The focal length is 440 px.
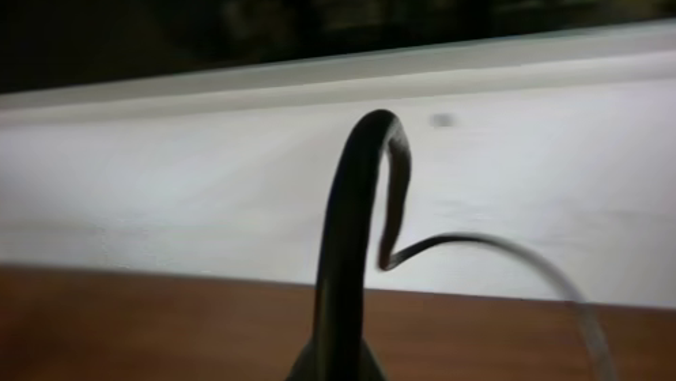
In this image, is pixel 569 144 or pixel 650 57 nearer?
pixel 650 57

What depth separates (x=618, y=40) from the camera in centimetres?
40.1

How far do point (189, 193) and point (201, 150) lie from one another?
10.5cm

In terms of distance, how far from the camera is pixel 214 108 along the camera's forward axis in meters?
0.544

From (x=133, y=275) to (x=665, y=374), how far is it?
2.933ft

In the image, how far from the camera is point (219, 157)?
603 millimetres

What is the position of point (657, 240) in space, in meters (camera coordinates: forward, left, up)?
(0.522, -0.385, -0.060)

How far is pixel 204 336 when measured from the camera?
0.744 m

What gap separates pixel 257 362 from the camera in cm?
68.6

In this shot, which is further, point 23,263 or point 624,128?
point 23,263

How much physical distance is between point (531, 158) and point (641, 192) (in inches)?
5.04

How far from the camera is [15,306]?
2.951 ft

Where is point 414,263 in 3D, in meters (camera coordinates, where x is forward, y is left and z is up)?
(0.668, -0.116, -0.110)

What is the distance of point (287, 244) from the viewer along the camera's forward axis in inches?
27.91

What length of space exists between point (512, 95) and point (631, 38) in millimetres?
111

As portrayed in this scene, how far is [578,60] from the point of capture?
1.336ft

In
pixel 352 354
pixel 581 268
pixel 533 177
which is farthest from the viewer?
pixel 581 268

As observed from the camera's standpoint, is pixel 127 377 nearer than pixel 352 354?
No

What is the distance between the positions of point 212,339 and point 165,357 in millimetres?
83

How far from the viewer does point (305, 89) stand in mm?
500

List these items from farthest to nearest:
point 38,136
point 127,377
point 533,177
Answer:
point 127,377 → point 38,136 → point 533,177

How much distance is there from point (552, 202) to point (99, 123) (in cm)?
59.9

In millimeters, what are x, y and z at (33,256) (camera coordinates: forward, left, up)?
(964, 666, -145)
